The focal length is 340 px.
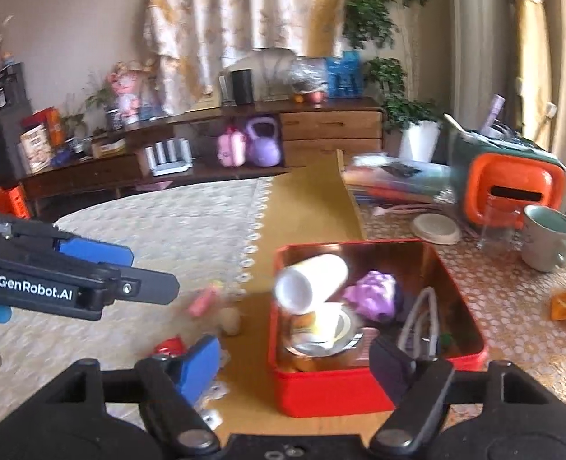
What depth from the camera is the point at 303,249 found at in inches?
15.08

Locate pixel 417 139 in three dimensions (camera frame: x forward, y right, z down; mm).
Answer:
(1577, 674, -474)

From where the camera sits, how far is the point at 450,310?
1.018 ft

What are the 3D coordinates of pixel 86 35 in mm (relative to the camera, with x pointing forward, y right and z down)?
(1727, -1341, -1362)

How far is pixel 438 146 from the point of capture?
1676 millimetres

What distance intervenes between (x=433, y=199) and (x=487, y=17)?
1307 mm

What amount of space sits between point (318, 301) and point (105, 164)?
1956mm

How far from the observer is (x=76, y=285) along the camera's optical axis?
12.9 centimetres

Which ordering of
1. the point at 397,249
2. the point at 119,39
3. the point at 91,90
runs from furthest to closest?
1. the point at 91,90
2. the point at 119,39
3. the point at 397,249

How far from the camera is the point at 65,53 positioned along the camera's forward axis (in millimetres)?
1791

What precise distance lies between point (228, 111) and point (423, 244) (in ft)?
5.33

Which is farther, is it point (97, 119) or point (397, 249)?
point (97, 119)

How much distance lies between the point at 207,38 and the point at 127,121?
73.5 centimetres

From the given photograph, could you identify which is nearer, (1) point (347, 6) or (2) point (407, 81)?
(1) point (347, 6)

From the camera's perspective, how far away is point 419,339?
0.925ft

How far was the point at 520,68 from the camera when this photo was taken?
1.06 metres

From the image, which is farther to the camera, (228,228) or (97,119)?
(97,119)

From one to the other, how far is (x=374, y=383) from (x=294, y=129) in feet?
5.07

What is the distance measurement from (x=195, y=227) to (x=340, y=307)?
1.125 feet

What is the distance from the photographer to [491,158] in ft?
1.39

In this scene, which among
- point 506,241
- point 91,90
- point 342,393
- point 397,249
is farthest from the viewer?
point 91,90

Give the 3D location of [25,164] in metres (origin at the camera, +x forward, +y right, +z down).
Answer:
(1.934, -1.920, -0.543)

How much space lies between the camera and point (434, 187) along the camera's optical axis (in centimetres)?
54.8
